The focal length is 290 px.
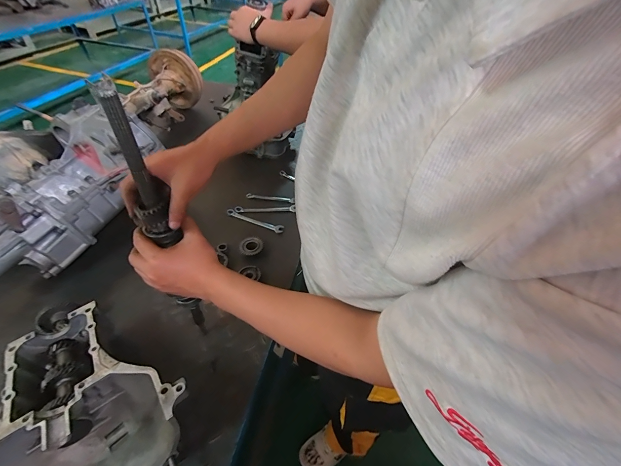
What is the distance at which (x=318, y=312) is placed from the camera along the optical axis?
0.35 m

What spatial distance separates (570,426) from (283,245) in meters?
0.68

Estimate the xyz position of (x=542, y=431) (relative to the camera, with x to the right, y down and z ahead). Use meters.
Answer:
(0.111, 0.095, 0.138)

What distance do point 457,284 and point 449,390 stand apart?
0.227 ft

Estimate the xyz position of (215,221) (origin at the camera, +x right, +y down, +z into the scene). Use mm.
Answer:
(-304, -38, 922)

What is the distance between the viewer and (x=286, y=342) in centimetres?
34.6

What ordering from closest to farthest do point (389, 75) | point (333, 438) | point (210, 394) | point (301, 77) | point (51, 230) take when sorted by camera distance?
point (389, 75), point (301, 77), point (210, 394), point (51, 230), point (333, 438)

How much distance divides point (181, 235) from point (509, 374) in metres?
0.41

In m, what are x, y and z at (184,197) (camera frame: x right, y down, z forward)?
(-0.171, -0.048, 0.392)

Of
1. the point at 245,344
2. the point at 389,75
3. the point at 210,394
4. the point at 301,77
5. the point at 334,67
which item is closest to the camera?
the point at 389,75

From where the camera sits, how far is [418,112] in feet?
0.52

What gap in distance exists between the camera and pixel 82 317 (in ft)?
1.76

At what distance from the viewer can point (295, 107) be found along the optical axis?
0.43 meters

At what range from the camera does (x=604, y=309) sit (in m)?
0.10

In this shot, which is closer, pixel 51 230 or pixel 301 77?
pixel 301 77

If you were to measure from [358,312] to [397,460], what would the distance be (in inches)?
43.33

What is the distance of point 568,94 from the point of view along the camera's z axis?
104 millimetres

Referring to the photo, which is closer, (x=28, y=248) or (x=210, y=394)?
(x=210, y=394)

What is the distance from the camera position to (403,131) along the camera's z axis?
166mm

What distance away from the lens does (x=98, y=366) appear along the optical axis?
45.3 centimetres

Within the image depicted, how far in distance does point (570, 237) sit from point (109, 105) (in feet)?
1.30

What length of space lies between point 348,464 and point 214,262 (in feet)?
3.78

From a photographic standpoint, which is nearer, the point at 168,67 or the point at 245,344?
the point at 245,344
